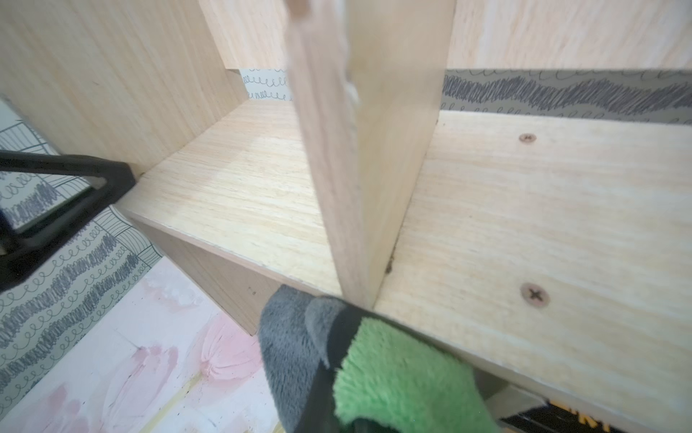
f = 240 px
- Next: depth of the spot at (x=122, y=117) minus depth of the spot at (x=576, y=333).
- 8.4cm
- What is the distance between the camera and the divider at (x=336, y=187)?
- 5.9cm
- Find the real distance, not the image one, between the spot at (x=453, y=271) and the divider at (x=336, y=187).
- 6.5cm
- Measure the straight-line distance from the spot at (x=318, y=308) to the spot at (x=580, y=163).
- 14.7cm
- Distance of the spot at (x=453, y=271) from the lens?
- 9.7cm
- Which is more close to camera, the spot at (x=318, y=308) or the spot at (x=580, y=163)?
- the spot at (x=318, y=308)
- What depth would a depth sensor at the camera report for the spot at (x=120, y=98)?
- 15.9cm
